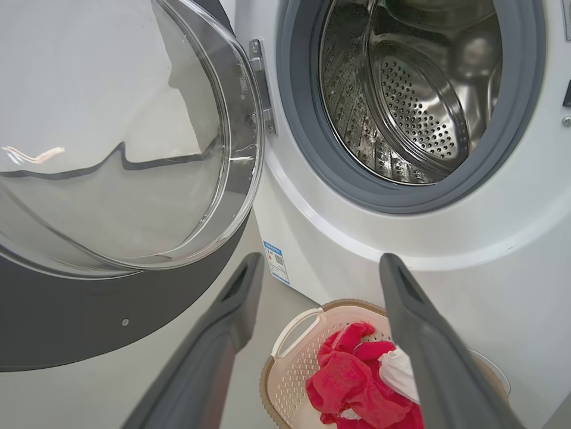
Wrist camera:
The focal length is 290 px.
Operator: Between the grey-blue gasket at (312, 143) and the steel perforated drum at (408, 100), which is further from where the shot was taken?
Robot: The steel perforated drum
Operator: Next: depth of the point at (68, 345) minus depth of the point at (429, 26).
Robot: -30.9 cm
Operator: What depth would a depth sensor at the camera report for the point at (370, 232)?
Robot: 46.9 cm
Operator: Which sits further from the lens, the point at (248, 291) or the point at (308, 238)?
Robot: The point at (308, 238)
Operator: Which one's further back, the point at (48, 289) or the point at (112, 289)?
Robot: The point at (112, 289)
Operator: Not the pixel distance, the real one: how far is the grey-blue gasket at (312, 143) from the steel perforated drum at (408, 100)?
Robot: 38.0 cm
